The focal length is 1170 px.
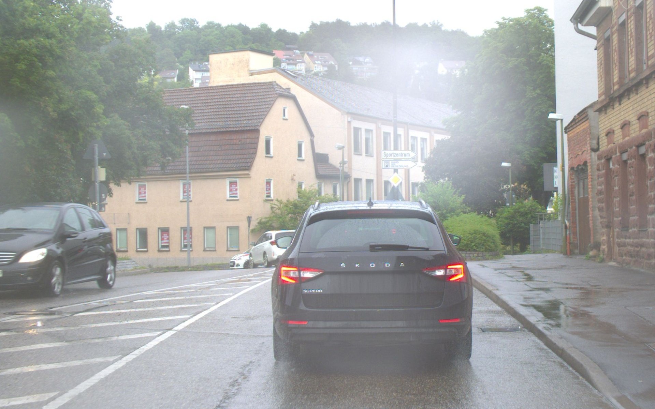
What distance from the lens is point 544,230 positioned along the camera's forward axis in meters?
45.9

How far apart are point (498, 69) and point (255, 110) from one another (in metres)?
16.2

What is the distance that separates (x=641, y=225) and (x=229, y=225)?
52562mm

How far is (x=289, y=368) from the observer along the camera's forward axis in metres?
9.80

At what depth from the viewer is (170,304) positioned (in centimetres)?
1716

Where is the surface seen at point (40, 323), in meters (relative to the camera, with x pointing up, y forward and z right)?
(-1.49, 14.18, -3.46)

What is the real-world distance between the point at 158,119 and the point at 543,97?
34.1m

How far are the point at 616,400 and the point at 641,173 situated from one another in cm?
1483

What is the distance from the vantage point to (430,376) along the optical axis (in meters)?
9.42

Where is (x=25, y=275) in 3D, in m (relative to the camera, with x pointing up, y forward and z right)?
(-1.21, 18.84, -4.83)

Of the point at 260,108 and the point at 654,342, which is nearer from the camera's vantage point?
the point at 654,342

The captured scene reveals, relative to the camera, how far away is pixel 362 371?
391 inches

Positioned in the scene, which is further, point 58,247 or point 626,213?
point 626,213

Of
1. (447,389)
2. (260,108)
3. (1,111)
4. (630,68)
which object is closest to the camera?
(447,389)

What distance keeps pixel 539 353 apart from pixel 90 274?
1043 cm

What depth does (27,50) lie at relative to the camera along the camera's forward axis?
87.3ft

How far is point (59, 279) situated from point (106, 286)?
5.71ft

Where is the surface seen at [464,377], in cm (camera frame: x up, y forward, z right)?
(-142, 940, 112)

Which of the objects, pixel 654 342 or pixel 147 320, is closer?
pixel 654 342

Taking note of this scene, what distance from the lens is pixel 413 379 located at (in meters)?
9.43

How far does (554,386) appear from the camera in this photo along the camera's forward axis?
31.0 feet

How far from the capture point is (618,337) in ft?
38.4

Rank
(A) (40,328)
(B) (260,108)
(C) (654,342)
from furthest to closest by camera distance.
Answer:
(B) (260,108) > (A) (40,328) > (C) (654,342)
